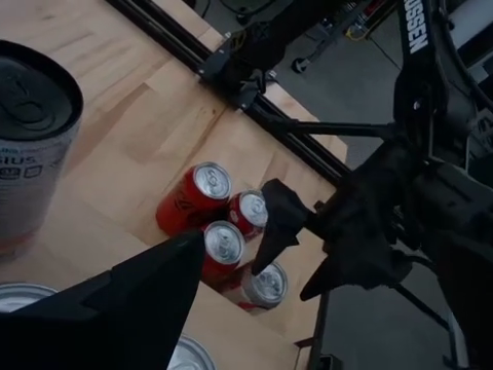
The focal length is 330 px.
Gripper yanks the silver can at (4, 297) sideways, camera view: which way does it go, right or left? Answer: Right.
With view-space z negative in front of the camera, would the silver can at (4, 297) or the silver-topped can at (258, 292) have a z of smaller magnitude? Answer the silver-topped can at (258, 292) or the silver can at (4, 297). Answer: The silver can.
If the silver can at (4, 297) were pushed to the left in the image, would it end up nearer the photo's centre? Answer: No.
